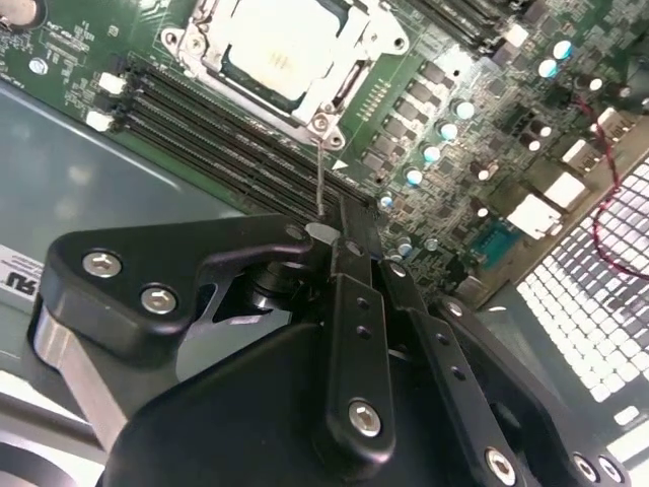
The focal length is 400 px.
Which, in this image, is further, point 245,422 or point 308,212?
point 308,212

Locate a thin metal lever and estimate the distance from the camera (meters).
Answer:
[319,172], 0.220 meters

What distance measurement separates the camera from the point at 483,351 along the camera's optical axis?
107mm

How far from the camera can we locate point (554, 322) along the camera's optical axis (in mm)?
182

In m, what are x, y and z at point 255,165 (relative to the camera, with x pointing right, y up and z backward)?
(-0.038, 0.041, -0.222)

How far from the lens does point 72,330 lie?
69mm

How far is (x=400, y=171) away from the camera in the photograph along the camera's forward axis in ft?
0.73

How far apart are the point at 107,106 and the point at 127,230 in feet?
0.47

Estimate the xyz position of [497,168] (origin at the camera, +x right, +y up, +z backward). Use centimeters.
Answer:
(9.5, 3.9, -21.9)

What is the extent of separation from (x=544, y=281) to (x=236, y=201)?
6.66 inches

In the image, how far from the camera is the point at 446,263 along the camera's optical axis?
0.825ft

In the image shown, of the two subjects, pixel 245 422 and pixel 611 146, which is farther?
pixel 611 146

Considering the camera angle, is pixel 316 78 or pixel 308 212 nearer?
pixel 316 78

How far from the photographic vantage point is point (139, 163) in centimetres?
21.8

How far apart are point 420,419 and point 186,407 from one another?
0.146 ft

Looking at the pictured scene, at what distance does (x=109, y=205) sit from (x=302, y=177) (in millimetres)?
110

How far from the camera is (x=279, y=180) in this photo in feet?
0.74

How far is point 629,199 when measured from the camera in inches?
7.00
